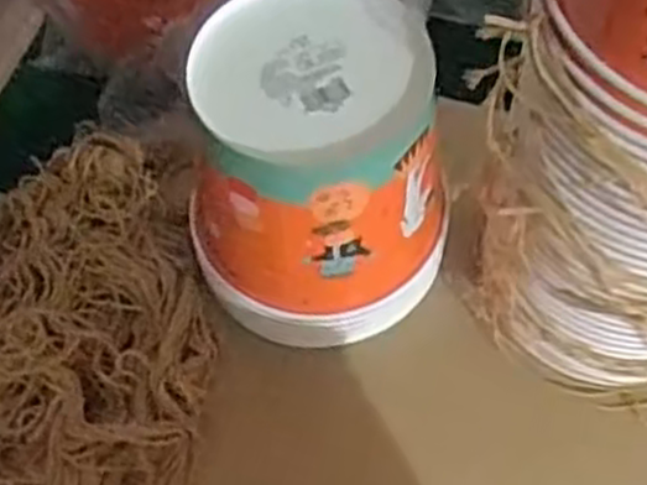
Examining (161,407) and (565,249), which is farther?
(161,407)

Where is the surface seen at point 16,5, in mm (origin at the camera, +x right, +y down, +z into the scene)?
(-246, -190, 775)

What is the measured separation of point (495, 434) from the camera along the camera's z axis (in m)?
0.61

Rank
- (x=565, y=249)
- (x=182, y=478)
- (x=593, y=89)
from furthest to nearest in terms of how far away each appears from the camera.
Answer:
1. (x=182, y=478)
2. (x=565, y=249)
3. (x=593, y=89)

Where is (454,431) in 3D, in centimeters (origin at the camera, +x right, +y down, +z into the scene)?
(8.4, 12.1, 61.6)

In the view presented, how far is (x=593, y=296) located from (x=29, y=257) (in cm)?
34.3

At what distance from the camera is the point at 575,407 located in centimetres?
60.6

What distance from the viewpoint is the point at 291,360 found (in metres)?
0.59

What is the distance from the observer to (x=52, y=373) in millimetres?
561

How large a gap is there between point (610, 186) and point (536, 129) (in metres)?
0.05

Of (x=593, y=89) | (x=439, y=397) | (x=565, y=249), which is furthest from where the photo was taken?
(x=439, y=397)

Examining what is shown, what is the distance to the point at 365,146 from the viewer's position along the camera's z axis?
1.633ft

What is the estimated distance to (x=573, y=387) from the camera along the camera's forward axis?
1.995ft

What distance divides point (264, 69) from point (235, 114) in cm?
3.6

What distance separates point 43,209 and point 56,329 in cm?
9.5

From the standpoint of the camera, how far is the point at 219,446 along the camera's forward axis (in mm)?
568

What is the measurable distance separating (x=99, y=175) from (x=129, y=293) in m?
0.08

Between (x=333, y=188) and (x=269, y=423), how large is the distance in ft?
0.53

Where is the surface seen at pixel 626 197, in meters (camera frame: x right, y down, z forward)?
(0.133, -0.020, 0.423)

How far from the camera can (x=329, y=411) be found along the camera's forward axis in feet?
1.89

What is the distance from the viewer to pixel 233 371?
590 mm

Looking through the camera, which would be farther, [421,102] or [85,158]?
[85,158]

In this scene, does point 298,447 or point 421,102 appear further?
point 298,447
